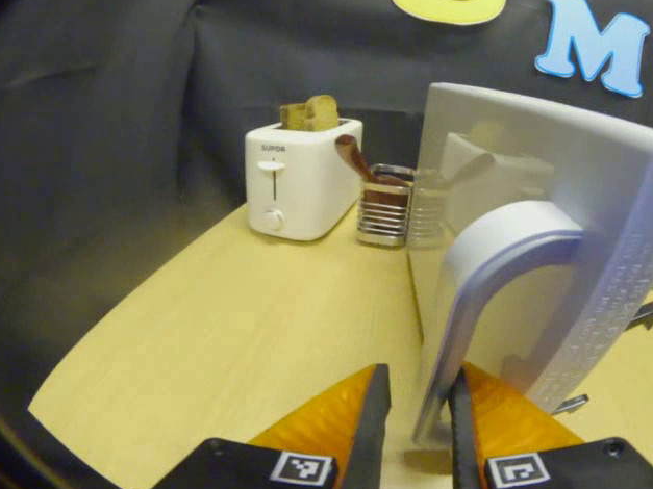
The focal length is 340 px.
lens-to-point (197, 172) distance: 905 millimetres
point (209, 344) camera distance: 322 millimetres
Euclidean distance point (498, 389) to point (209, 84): 929 millimetres
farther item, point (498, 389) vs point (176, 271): point (176, 271)
